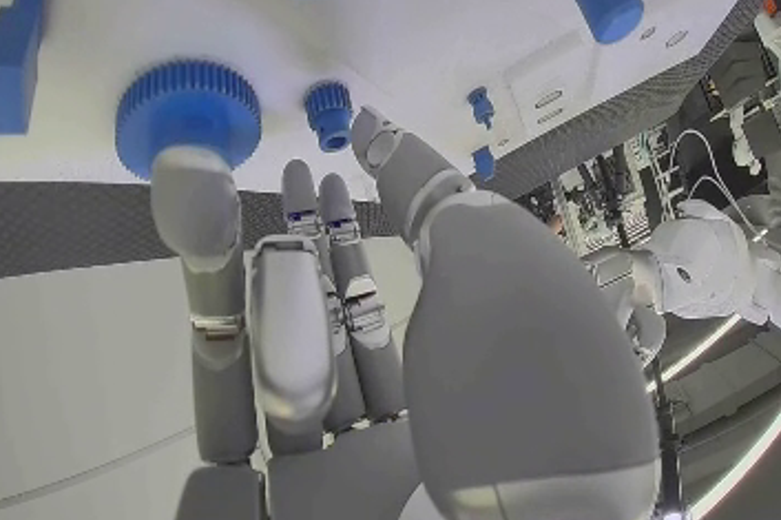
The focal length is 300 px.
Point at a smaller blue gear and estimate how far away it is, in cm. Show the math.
Pixel: (328, 107)
Opposite edges: (308, 122), (351, 110)
Span in the image = √((351 − 308)² + (122 − 110)²) = 45 px
Physical span ≈ 2.0 cm
Depth = focal length × physical span ÷ span in the image = 300 × 2.0 ÷ 45 = 13.3 cm
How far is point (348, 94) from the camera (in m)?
0.13
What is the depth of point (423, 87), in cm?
15.6
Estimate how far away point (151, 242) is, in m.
0.17
